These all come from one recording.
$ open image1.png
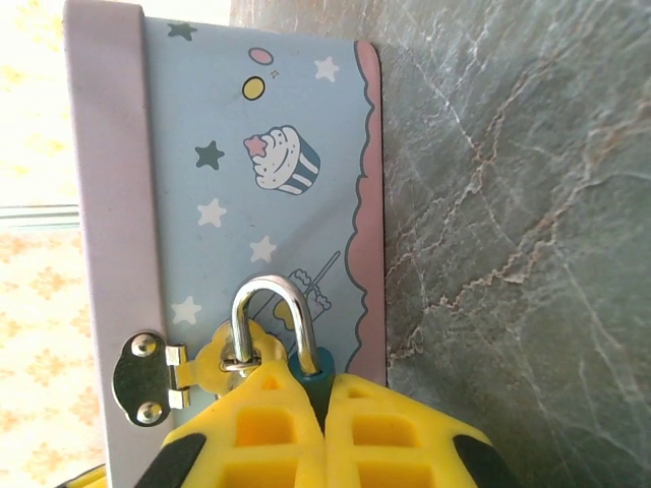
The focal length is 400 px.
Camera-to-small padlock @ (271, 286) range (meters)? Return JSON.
{"value_m": 0.092}

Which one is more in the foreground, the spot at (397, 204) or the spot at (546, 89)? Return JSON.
{"value": "spot at (546, 89)"}

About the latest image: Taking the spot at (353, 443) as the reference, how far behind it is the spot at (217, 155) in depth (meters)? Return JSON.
{"value_m": 0.034}

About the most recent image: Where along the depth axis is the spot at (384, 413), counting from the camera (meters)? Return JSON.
{"value_m": 0.072}

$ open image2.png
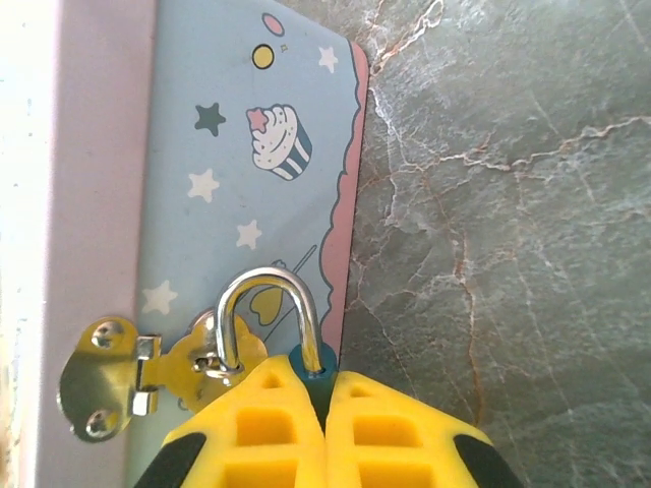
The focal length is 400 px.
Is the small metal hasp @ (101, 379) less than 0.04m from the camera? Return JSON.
{"value": false}

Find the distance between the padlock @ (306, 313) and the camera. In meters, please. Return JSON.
{"value_m": 0.086}

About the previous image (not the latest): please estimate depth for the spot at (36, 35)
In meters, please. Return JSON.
{"value_m": 0.365}

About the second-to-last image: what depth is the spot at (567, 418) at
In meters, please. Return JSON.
{"value_m": 0.062}

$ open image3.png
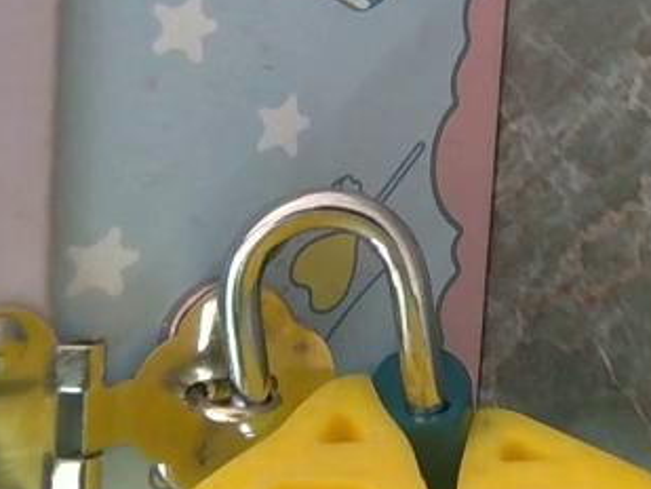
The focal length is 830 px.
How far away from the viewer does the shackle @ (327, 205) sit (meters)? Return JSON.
{"value_m": 0.085}

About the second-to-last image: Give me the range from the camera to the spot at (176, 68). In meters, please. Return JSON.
{"value_m": 0.075}

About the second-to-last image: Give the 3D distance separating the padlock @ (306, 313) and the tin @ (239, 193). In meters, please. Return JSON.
{"value_m": 0.030}

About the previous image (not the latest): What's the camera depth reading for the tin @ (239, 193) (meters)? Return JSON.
{"value_m": 0.088}

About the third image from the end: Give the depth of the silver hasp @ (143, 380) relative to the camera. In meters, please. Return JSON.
{"value_m": 0.093}

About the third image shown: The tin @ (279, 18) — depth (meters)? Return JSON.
{"value_m": 0.087}

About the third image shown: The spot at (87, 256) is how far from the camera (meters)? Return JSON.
{"value_m": 0.083}

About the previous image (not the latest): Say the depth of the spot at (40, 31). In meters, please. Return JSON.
{"value_m": 0.063}

